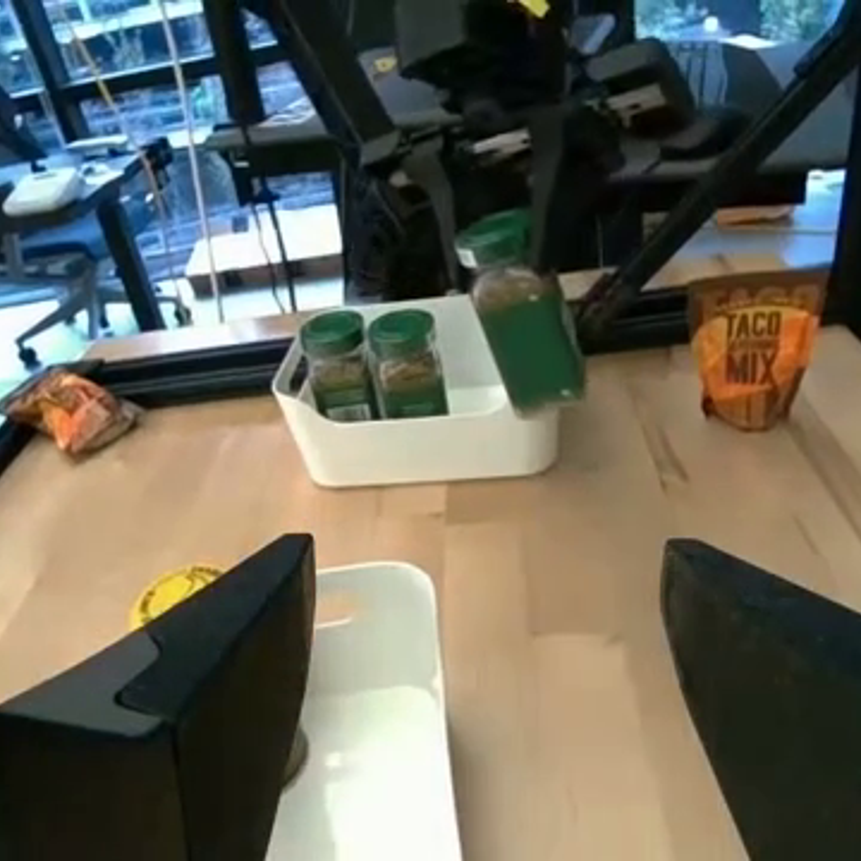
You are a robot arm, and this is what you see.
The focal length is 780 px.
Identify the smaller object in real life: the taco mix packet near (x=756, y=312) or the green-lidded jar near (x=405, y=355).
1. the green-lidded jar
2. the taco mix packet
1
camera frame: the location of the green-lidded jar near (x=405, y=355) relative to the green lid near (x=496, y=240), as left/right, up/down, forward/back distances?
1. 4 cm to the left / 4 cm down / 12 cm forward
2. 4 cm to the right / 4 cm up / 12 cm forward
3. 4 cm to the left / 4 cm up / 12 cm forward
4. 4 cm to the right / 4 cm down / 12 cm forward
1
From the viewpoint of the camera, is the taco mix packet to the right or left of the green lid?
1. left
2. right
2
